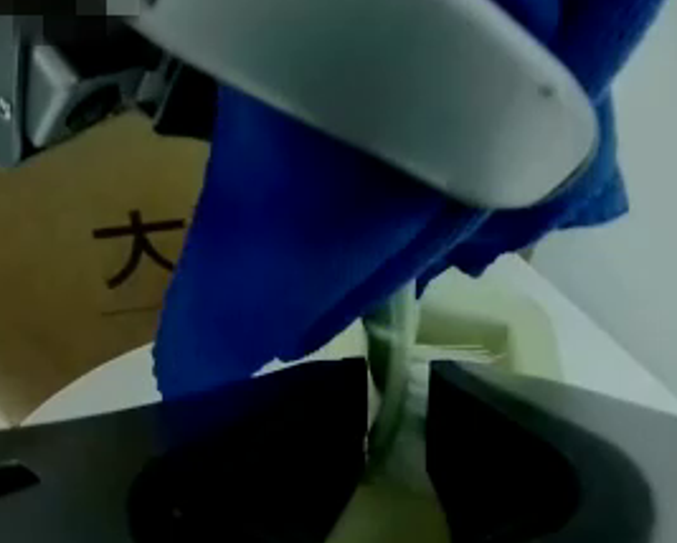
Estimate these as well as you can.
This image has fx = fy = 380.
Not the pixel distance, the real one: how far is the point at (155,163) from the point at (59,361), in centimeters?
25.7 cm
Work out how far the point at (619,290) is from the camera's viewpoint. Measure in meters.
0.259 m
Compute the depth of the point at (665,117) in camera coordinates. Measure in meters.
0.190 m
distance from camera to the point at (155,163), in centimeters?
29.0 cm
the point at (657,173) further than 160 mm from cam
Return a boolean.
true
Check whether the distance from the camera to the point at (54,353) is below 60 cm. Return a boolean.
true
